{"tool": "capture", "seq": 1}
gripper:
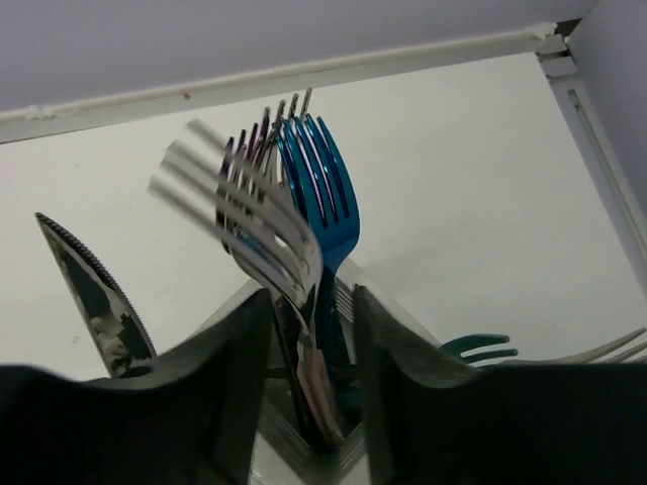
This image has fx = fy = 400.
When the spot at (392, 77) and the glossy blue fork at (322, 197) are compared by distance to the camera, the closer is the glossy blue fork at (322, 197).
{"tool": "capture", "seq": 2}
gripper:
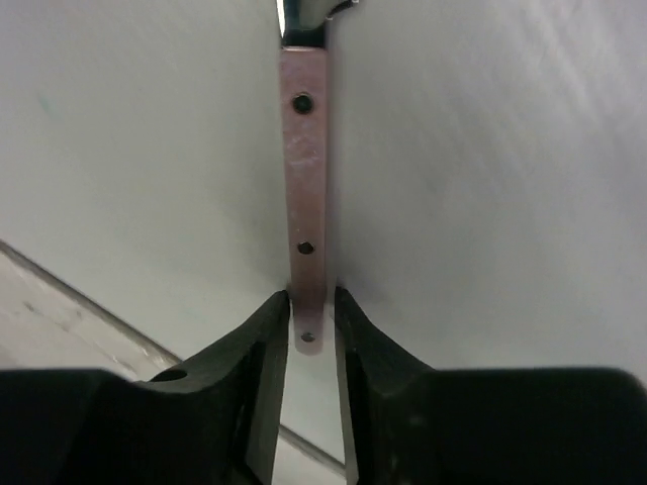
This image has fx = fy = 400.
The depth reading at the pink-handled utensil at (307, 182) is 111 millimeters.
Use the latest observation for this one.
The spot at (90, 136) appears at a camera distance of 124 millimeters.
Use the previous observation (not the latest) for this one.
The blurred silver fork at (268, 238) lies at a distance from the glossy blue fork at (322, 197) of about 24 millimeters.
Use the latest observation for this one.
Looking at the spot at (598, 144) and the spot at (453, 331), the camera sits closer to the spot at (598, 144).
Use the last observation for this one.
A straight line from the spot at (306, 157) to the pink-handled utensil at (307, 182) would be 8 millimeters long.
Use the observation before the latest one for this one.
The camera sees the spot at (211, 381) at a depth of 72 millimeters.
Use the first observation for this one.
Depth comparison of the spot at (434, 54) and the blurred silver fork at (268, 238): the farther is the spot at (434, 54).
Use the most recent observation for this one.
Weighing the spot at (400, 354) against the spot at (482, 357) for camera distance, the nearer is the spot at (400, 354).
